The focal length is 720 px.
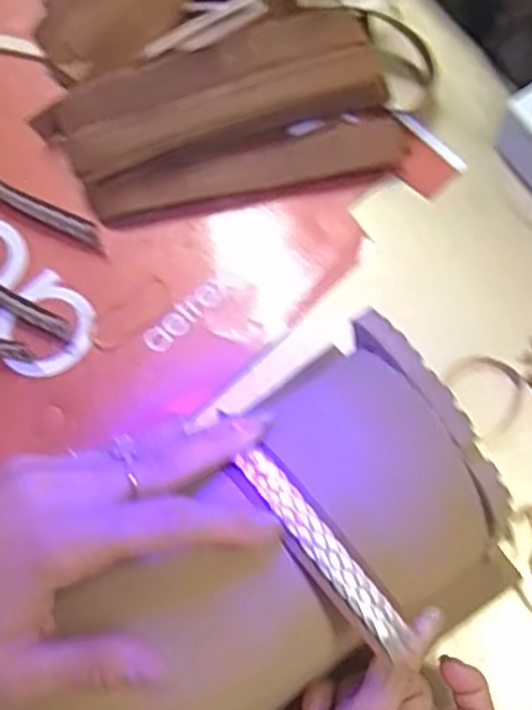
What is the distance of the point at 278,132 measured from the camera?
452 millimetres

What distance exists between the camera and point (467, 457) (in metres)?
0.281

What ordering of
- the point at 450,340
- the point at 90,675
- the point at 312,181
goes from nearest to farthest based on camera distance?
the point at 90,675
the point at 450,340
the point at 312,181

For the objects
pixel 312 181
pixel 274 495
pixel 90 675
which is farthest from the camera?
pixel 312 181

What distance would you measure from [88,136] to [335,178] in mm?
141

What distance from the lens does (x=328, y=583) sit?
259 mm

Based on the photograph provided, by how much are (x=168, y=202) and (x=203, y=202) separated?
0.020m

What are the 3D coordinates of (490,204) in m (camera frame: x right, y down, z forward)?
(0.138, -0.089, 0.439)

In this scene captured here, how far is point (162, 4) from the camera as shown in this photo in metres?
0.479

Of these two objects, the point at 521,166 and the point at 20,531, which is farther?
the point at 521,166

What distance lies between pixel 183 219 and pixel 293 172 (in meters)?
0.070

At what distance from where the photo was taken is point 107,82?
17.64 inches

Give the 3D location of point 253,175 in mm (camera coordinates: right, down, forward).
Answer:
(-4, -102, 449)

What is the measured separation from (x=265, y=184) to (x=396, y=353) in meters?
0.188

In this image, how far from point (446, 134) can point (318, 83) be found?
0.083m

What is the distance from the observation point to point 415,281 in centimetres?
42.2

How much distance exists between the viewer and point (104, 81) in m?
0.449

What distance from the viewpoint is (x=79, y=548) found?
245mm

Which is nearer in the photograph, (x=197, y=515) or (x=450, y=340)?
(x=197, y=515)

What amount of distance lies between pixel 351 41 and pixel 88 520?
323 millimetres

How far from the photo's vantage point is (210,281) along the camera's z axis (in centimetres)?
43.3

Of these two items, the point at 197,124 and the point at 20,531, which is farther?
the point at 197,124

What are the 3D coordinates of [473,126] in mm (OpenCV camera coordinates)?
(131, -139, 460)
